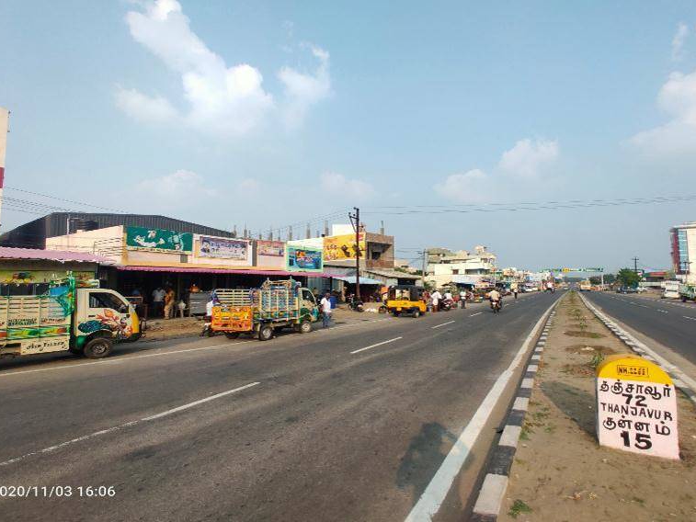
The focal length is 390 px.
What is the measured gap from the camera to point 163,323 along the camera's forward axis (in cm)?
1984

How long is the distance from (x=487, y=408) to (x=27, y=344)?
1095cm

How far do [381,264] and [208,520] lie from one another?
49.4m

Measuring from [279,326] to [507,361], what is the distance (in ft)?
29.6

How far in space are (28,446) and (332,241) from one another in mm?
48898

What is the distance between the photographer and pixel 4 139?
28.9 m

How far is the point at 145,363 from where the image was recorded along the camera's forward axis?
34.6 feet

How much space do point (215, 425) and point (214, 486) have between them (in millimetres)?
1847

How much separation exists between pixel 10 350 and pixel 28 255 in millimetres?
11126

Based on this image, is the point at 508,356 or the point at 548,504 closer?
the point at 548,504

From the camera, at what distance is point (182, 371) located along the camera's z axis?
9.30m

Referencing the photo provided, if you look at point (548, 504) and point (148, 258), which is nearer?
point (548, 504)

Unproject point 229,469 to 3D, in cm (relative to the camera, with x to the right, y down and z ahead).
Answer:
(-127, 223, 416)

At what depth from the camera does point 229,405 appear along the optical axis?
6.47m

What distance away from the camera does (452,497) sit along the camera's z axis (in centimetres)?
359

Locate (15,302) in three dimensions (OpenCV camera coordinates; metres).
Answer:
(-8.27, 1.05, 9.84)

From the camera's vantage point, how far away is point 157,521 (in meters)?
3.24

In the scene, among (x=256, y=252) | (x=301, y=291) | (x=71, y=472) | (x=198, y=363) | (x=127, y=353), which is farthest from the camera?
(x=256, y=252)

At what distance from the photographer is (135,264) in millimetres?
21716

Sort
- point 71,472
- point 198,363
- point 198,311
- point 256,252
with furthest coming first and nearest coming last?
point 256,252
point 198,311
point 198,363
point 71,472

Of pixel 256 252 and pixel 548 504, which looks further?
pixel 256 252

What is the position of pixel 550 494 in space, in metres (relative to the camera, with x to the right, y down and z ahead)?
(1.86, 2.16, 3.49)

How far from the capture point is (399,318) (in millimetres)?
24890
